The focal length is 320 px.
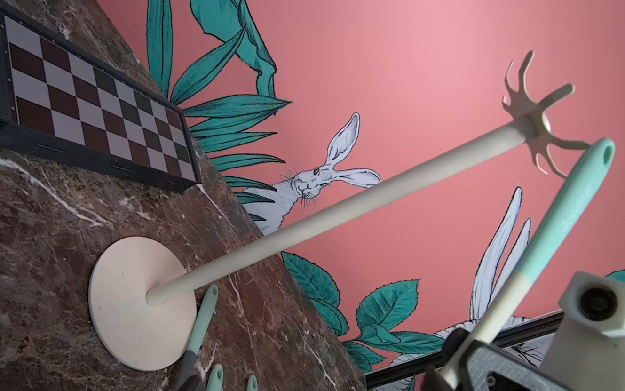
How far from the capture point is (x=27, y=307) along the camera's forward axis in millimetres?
242

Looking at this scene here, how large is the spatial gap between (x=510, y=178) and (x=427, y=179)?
21.94 inches

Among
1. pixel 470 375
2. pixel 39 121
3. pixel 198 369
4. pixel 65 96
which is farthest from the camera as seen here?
pixel 198 369

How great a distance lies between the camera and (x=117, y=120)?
0.368 metres

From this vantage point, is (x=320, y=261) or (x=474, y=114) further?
(x=320, y=261)

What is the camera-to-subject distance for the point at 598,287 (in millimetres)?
196

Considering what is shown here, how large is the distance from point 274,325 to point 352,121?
1.291 feet

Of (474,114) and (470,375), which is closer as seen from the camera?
(470,375)

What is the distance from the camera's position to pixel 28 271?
0.834ft

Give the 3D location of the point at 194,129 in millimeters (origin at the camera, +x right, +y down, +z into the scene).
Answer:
(-228, -119, 619)

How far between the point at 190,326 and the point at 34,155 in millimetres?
232

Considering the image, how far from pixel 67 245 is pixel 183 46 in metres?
0.382

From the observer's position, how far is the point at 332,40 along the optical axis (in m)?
0.557

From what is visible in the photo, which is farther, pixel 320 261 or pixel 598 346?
pixel 320 261

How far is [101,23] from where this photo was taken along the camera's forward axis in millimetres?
478

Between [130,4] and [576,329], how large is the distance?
0.669 meters

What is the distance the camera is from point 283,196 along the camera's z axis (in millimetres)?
701

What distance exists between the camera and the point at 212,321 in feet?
1.407

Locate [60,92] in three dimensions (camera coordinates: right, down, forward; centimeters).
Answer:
(-24.5, -9.3, 31.2)

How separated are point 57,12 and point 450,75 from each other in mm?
603

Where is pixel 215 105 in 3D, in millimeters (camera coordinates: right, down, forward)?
(-182, -156, 600)

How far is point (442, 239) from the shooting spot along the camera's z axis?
30.46 inches

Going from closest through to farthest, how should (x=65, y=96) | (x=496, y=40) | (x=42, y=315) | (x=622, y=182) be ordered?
(x=42, y=315)
(x=65, y=96)
(x=496, y=40)
(x=622, y=182)
